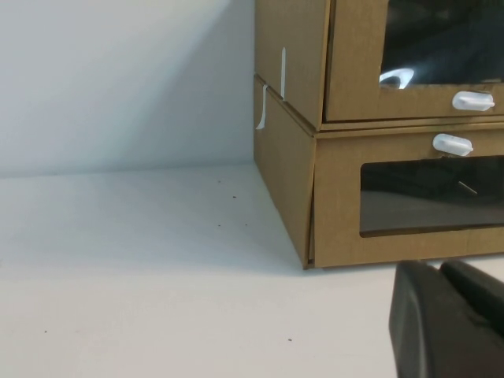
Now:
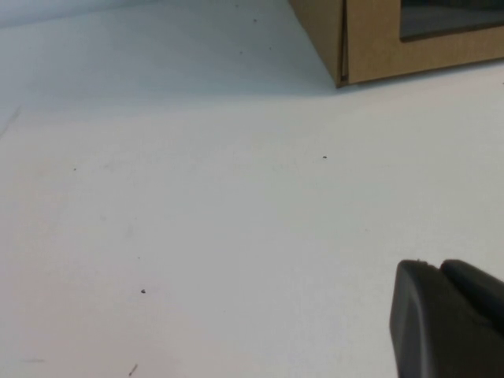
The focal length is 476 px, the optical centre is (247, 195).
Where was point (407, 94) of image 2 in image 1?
[366, 283]
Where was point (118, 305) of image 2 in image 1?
out of view
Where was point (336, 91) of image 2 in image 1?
[303, 272]
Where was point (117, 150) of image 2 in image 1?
[91, 313]
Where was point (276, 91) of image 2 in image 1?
[248, 267]
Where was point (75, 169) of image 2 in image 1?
[45, 330]
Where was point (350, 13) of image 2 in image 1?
[317, 209]
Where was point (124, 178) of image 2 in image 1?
[93, 344]
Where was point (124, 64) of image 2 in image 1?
[110, 225]
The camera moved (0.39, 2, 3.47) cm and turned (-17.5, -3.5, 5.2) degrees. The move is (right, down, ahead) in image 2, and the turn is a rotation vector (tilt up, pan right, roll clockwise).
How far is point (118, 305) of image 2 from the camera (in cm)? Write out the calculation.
Match in image 1: out of view, so can't triangulate
Depth by eye ~ 28.2 cm
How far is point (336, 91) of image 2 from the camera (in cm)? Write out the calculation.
Match in image 1: (303, 272)
Lens distortion: small
Without the rotation = (303, 272) rotated by (17.5, 3.5, -5.2) degrees = (333, 119)
Parallax in y = 119 - 91 = 28 px
Pixels from centre = 119 - 195 = -76 px
Depth = (focal length * move down - pixels from centre * move ahead) / parallax = (476 * 2 - (-76) * 3.47) / 28 = (952 - (-263.72)) / 28 = 1215.72 / 28 = 43.4 cm
